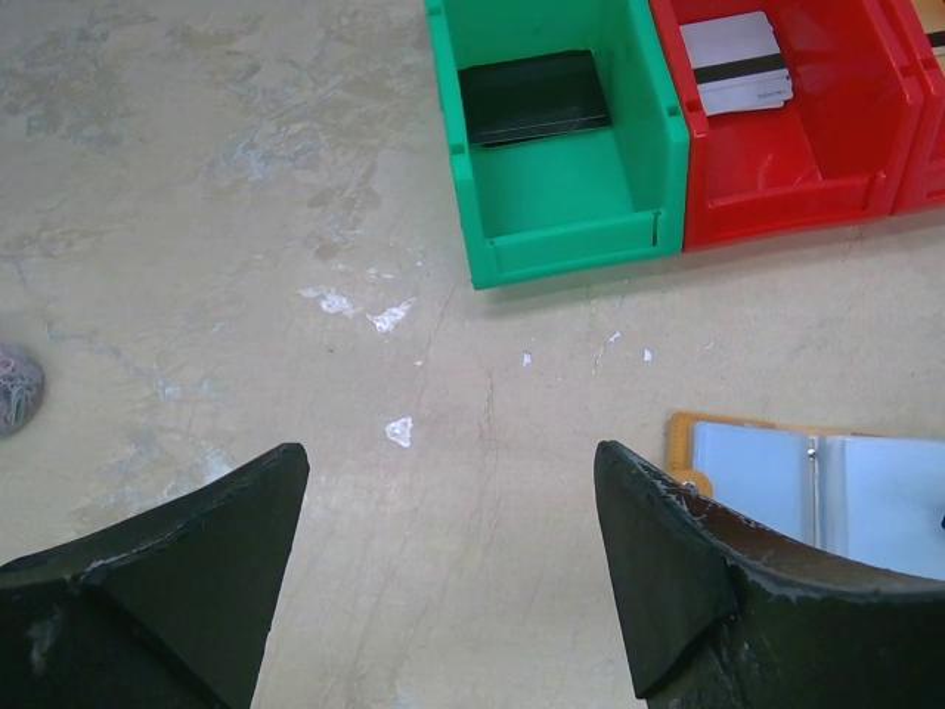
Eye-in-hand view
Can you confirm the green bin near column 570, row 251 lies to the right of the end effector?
yes
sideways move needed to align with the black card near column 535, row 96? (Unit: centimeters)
right: 4.7 cm
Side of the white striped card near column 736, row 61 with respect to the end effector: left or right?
right
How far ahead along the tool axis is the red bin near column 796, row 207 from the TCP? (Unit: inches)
about 7.6 in
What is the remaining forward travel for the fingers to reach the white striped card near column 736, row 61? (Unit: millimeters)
about 315 mm
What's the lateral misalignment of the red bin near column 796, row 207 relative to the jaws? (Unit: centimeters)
right: 18.6 cm
